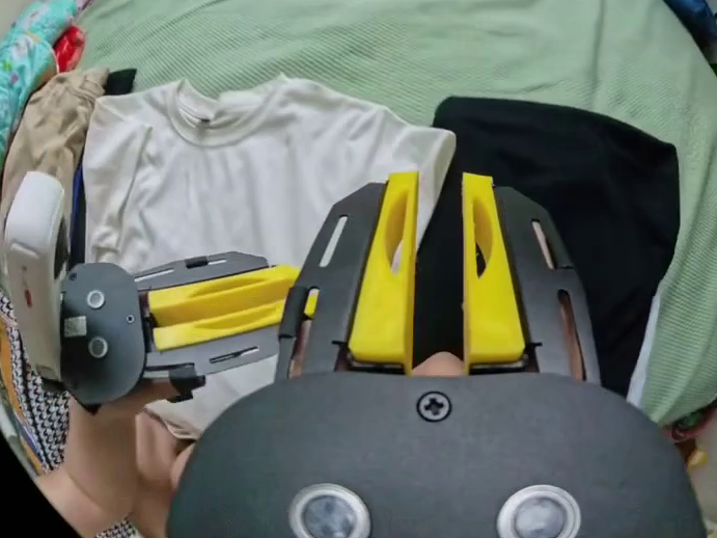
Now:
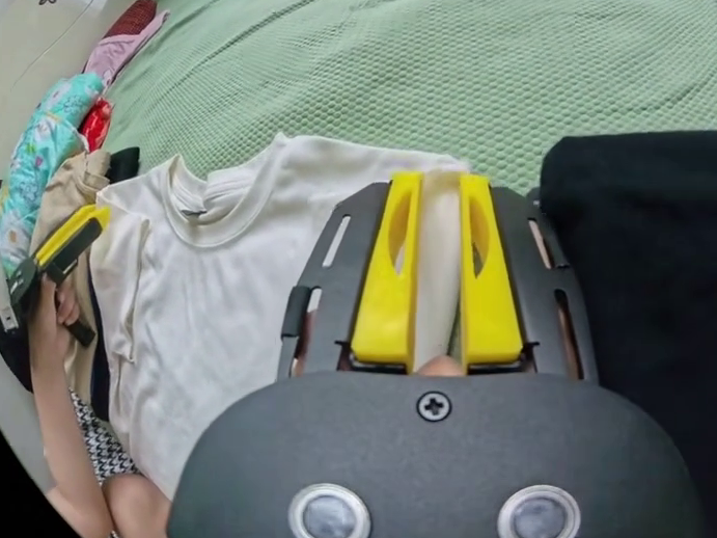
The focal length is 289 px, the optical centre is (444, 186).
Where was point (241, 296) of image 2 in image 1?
[242, 178]
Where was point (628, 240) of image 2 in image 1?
[466, 136]
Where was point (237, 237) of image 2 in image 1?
[242, 137]
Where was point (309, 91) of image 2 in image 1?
[302, 49]
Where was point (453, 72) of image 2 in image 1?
[398, 54]
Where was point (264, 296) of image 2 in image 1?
[261, 176]
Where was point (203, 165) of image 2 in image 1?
[210, 88]
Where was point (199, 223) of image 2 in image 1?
[208, 128]
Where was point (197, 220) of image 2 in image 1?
[207, 125]
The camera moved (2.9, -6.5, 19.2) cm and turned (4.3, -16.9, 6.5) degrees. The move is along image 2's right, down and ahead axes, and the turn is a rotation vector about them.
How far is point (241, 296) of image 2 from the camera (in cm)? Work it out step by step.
Same point in image 1: (242, 178)
Lens distortion: too large to triangulate
Estimated depth ~ 23.1 cm
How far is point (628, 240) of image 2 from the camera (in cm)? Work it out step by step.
Same point in image 1: (466, 136)
Lens distortion: too large to triangulate
Estimated depth ~ 11.7 cm
